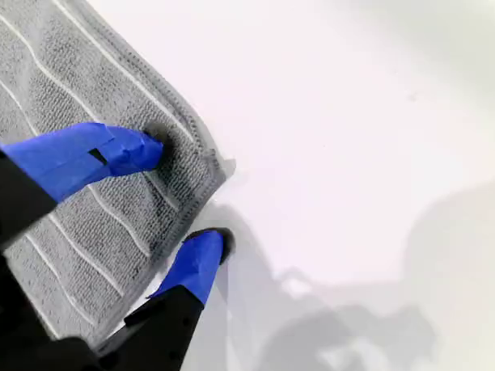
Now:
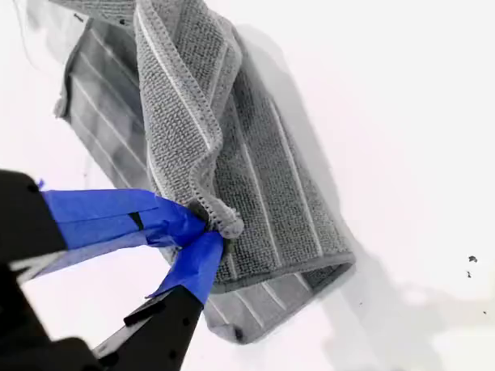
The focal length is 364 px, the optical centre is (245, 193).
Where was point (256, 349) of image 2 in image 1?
out of view
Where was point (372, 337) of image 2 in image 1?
out of view
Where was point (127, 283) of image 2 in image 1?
out of view
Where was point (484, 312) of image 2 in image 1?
out of view
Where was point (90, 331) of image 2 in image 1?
out of view
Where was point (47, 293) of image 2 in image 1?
out of view
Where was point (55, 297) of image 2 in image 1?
out of view
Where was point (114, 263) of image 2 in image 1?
out of view
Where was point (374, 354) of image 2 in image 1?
out of view
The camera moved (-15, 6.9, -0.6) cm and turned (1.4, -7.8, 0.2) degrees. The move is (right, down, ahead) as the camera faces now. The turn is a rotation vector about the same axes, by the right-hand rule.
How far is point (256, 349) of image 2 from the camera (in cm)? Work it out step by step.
Same point in image 1: out of view, so can't triangulate
Depth by eye ~ 27.8 cm
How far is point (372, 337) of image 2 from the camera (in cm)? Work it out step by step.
Same point in image 1: out of view, so can't triangulate
Depth by eye ~ 22.6 cm
